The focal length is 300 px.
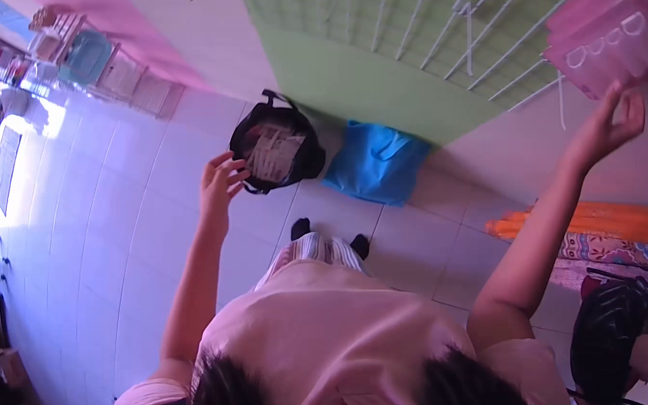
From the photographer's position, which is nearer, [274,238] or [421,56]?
[421,56]

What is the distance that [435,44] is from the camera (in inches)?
18.73

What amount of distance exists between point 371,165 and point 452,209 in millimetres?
475

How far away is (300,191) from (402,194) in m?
0.46

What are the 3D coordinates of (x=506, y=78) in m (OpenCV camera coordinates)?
(0.368, -0.246, 0.473)

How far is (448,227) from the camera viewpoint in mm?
1319

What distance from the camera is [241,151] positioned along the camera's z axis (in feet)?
4.12

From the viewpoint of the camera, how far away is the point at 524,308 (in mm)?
312

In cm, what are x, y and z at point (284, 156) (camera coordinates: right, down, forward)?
(-16.8, -19.4, 122.7)

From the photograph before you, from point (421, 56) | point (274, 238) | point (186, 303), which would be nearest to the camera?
point (186, 303)

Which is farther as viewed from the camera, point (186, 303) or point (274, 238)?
point (274, 238)

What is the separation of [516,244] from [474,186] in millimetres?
987

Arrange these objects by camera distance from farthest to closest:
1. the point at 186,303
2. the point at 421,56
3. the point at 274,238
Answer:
the point at 274,238
the point at 421,56
the point at 186,303

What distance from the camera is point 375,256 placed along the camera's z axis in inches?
51.43

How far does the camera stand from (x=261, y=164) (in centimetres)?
123.4

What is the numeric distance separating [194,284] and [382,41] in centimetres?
57.0

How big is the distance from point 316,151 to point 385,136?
31.9 cm

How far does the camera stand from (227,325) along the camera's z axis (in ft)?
0.74

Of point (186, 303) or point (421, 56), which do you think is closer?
point (186, 303)

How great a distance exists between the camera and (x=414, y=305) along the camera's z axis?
258 mm

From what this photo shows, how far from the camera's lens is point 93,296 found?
1.37 meters

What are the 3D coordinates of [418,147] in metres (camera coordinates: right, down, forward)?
(0.359, -0.208, 1.064)

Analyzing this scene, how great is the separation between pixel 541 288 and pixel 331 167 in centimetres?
109.8
